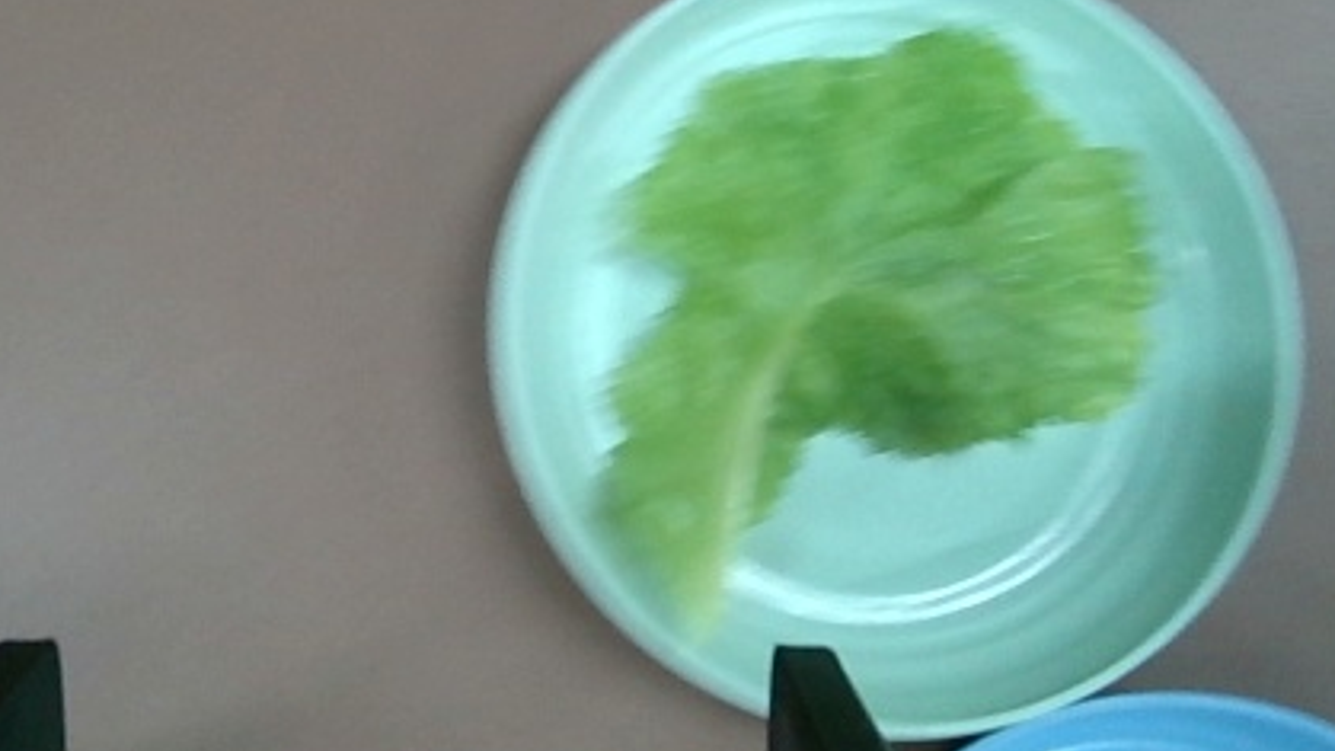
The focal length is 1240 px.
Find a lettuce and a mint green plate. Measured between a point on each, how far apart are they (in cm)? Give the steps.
Lettuce: pixel (911, 266), depth ≈ 30.4 cm
Mint green plate: pixel (982, 586), depth ≈ 31.2 cm
Offset in the image plane ≈ 8.4 cm
Depth offset = 31.2 − 30.4 = 0.8 cm
Straight-line distance = √(offset in the image plane² + depth offset²) = √(8.4² + 0.8²) = 8.4 cm
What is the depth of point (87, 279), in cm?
33.1
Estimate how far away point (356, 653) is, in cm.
32.0
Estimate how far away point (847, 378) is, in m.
0.312
